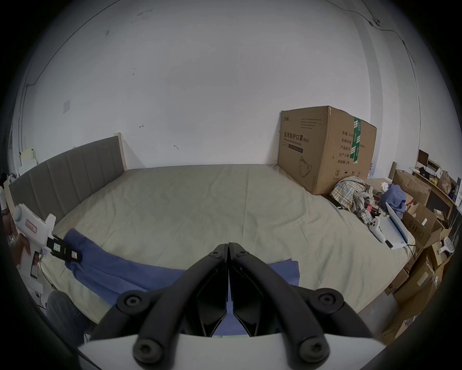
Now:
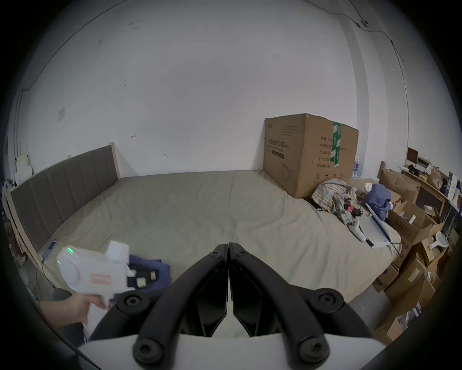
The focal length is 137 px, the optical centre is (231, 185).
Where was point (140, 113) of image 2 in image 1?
[149, 103]
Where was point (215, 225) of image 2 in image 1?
[232, 222]
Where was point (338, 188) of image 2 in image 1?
[357, 186]
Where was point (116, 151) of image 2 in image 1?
[123, 142]
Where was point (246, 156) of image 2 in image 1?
[260, 150]
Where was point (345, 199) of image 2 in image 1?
[364, 198]
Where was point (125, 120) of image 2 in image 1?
[133, 110]
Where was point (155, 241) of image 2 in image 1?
[164, 240]
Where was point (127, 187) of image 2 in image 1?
[134, 179]
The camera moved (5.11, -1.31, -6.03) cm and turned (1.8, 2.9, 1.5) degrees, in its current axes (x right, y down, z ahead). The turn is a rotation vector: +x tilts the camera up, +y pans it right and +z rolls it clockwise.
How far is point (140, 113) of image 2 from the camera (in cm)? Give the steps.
Match in image 1: (149, 103)
Lens distortion: too large to triangulate
Depth by eye ≈ 97.7 cm
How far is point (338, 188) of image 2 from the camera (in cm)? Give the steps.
Match in image 1: (357, 186)
Lens distortion: too large to triangulate
Depth by eye ≈ 66.3 cm
